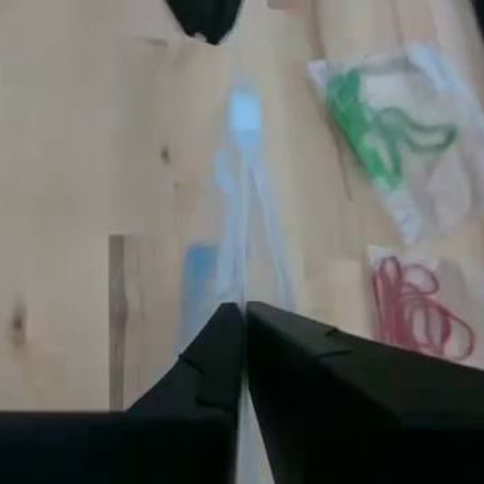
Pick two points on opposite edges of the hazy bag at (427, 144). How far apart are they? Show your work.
Physical size ~ 15.8 cm
Edges: (374, 57), (471, 216)
Apparent size = sqrt((471 - 374)**2 + (216 - 57)**2) = 186 px
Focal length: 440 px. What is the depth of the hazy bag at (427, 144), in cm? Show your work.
Depth = focal length * physical size / apparent size = 440 * 15.8 / 186 = 37.4 cm
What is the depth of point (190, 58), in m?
0.33
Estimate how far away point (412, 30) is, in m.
0.40
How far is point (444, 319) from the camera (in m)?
0.31
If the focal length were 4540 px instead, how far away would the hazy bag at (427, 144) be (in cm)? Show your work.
Depth = focal length * physical size / apparent size = 4540 * 15.8 / 186 = 385.7 cm
